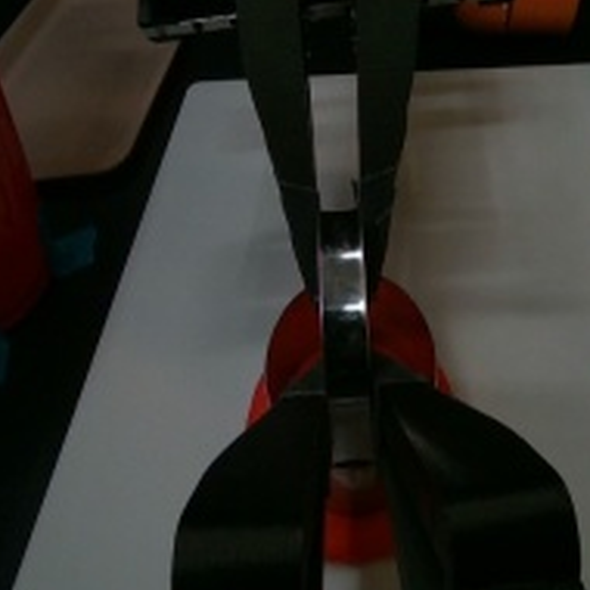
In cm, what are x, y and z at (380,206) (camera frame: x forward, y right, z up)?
(15.1, 2.7, 2.1)

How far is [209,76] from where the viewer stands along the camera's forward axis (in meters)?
0.323

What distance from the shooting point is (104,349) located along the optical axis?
221 millimetres

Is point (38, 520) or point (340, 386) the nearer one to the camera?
point (340, 386)

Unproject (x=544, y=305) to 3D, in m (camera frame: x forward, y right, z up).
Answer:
(0.193, 0.104, -0.003)

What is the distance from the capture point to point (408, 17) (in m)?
0.142

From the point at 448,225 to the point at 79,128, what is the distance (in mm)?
228

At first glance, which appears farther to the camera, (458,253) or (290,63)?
(458,253)

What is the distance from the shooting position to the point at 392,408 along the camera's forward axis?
0.340ft

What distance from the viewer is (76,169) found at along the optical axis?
0.916 feet

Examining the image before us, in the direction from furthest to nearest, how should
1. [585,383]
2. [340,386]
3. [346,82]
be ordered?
[346,82], [585,383], [340,386]

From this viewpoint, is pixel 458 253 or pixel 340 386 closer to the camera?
pixel 340 386

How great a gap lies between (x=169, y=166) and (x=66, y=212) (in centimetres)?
5.7

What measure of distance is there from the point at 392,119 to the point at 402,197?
3.69 inches

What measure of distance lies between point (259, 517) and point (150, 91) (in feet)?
0.897

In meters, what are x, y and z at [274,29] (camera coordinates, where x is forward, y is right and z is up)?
(0.146, -0.006, 0.060)

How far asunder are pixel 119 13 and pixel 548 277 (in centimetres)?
34.5

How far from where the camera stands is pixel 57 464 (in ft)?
0.644

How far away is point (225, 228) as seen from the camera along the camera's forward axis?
246 mm

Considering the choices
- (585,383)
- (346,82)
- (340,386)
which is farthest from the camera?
(346,82)

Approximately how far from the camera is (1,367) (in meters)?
0.225

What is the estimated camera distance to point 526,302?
195 millimetres

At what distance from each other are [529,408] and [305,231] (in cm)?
9.6
